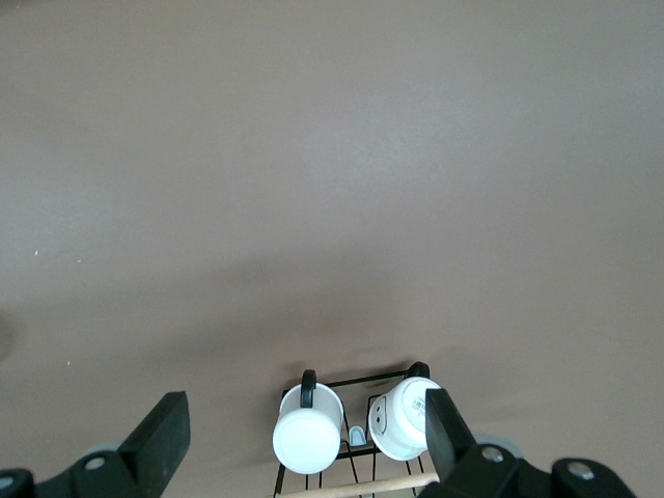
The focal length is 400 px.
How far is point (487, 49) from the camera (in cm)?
57.9
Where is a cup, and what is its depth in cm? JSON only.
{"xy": [307, 431], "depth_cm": 50.3}
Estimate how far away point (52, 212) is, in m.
0.617
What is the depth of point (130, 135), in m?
0.600
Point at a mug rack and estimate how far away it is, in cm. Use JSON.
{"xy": [416, 477], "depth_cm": 52.5}
